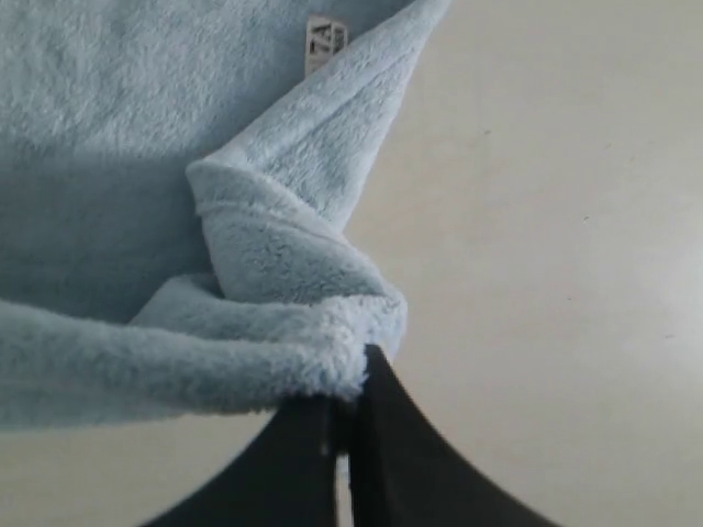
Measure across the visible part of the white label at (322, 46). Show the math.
Real span ≈ 1.9 cm
Endpoints: (305, 46), (345, 46)
Apparent span = 345 - 305 = 40 px
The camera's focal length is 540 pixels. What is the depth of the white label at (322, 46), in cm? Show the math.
Depth = focal length · real span / apparent span = 540 · 1.9 / 40 = 25.6 cm
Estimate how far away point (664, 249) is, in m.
0.329
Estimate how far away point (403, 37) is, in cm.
27.0
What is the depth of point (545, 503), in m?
0.296
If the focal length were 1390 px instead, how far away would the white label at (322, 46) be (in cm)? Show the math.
Depth = focal length · real span / apparent span = 1390 · 1.9 / 40 = 66.0 cm
